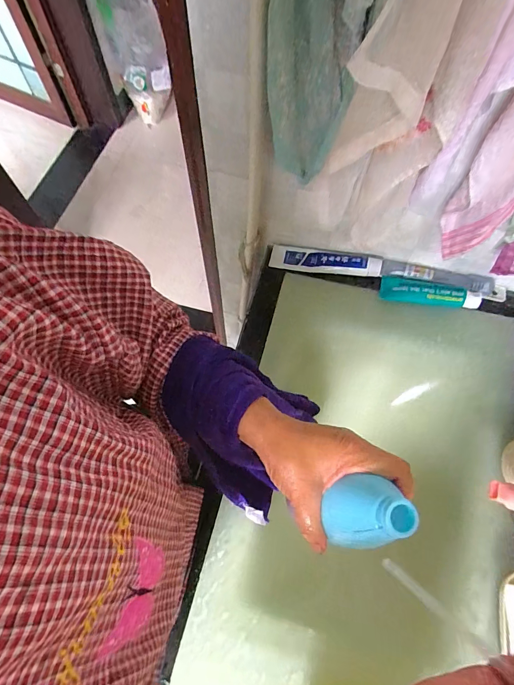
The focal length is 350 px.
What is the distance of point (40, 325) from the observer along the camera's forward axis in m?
0.176

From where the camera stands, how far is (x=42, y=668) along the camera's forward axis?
14.8 centimetres

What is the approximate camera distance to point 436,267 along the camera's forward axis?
695 millimetres

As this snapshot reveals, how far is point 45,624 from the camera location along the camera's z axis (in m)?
0.142

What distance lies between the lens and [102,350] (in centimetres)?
22.3

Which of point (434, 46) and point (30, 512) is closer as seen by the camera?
point (30, 512)

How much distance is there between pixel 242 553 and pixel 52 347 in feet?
1.458

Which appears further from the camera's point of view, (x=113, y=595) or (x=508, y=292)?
(x=508, y=292)

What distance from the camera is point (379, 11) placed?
342 mm

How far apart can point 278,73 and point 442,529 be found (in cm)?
65.5

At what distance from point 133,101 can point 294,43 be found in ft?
7.431

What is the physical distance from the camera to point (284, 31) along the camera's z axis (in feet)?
1.339

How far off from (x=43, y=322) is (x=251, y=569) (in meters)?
0.479

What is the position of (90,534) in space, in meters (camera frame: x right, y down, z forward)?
(-0.087, 0.102, 0.172)

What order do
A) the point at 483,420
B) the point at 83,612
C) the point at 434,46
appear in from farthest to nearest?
the point at 483,420, the point at 434,46, the point at 83,612

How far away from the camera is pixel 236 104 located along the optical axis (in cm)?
54.3

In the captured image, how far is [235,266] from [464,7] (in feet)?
1.966

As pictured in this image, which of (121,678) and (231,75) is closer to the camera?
(121,678)

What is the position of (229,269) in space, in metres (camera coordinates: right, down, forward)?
(-0.068, -0.172, 0.892)

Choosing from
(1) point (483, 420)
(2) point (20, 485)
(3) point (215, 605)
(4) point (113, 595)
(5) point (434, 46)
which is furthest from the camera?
(1) point (483, 420)

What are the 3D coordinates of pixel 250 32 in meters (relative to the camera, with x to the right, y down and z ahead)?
(-0.008, -0.373, 0.472)

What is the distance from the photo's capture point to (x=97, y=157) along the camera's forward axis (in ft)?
7.276

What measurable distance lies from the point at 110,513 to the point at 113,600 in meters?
0.057
